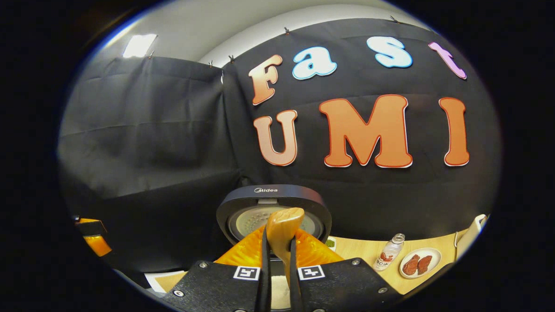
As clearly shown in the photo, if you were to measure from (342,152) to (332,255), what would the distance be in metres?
0.544

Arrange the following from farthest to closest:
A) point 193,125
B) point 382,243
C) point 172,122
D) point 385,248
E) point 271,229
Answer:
point 193,125
point 172,122
point 382,243
point 385,248
point 271,229

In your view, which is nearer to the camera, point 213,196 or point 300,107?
point 300,107

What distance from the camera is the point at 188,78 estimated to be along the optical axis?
30.44 inches

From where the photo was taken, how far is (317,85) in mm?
592

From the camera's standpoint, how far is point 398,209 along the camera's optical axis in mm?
432

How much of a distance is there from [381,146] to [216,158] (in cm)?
89.0

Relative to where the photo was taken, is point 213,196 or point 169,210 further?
point 213,196

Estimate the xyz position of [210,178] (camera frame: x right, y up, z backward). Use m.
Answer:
(-0.407, -0.154, -0.833)

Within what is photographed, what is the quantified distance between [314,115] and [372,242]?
69.8 cm

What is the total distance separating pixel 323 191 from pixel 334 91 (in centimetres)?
50.2

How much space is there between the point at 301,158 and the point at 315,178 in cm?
12.5

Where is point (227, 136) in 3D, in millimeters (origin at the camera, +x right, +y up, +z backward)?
(-342, 156, -990)

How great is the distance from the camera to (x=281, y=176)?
0.813 meters

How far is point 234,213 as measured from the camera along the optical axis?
0.845 feet

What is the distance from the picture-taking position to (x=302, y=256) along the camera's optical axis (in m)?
0.081

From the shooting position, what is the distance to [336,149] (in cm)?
57.8

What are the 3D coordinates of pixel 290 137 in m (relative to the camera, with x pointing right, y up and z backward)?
(0.060, 0.100, -0.710)

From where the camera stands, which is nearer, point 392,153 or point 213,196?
point 392,153

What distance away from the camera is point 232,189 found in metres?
0.939

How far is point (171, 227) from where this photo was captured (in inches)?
22.85

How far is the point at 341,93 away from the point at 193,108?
847mm

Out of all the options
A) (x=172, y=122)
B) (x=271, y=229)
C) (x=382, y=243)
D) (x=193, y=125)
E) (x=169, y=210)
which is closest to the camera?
(x=271, y=229)
